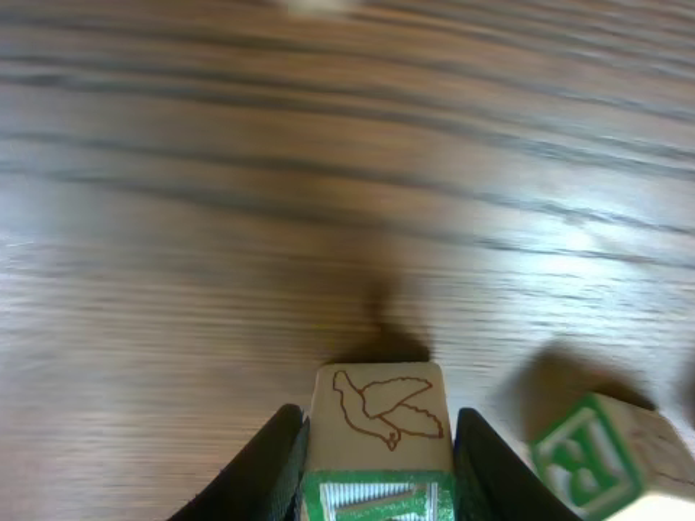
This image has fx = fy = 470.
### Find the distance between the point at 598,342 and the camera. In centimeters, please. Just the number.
11.5

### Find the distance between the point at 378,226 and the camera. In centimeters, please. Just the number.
9.3

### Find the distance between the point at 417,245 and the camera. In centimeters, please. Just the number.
9.6

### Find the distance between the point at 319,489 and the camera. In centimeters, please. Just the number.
8.3

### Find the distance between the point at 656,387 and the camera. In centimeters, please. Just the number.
12.8

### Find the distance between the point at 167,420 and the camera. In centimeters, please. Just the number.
12.5

